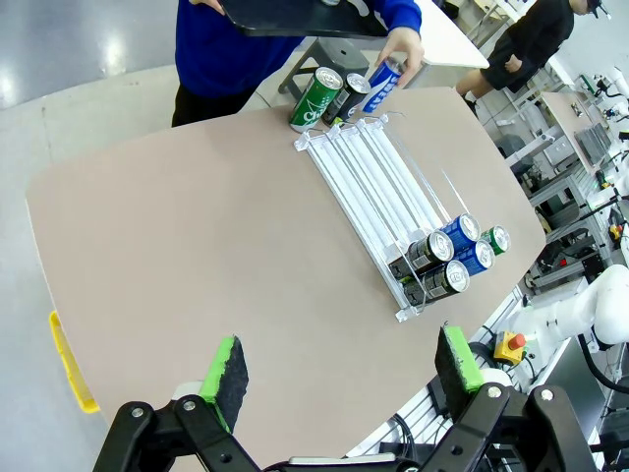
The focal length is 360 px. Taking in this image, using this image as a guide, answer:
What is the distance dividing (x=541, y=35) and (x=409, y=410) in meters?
2.074

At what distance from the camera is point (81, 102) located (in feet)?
4.551

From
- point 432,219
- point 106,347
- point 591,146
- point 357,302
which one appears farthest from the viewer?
point 591,146

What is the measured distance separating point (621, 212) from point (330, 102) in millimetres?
2321

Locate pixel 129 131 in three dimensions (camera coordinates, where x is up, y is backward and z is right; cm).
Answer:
(51.1, -145.6, -86.4)

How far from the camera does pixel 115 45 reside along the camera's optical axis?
5.239 feet

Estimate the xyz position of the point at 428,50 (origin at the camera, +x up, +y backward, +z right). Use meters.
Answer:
(0.686, -1.115, 0.412)

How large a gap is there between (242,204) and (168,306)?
0.200 m

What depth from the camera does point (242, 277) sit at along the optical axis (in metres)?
0.516

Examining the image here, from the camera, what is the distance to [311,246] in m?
0.586

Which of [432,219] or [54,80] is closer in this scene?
[432,219]

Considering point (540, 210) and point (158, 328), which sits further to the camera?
point (540, 210)

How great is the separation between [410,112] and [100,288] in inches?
31.58

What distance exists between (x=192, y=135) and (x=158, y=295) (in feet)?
0.909

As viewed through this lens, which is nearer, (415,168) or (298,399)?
(298,399)

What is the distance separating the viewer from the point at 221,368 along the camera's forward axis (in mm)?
116

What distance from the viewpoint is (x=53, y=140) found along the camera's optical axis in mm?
1262

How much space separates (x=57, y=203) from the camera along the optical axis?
1.403 ft

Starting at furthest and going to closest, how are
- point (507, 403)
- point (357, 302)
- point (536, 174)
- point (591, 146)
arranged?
point (536, 174), point (591, 146), point (357, 302), point (507, 403)

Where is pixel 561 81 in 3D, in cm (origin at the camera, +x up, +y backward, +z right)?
(160.5, -270.0, 249.2)

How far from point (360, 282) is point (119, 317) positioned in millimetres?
386

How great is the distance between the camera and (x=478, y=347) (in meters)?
0.860

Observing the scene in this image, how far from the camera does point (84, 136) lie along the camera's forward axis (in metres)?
1.342
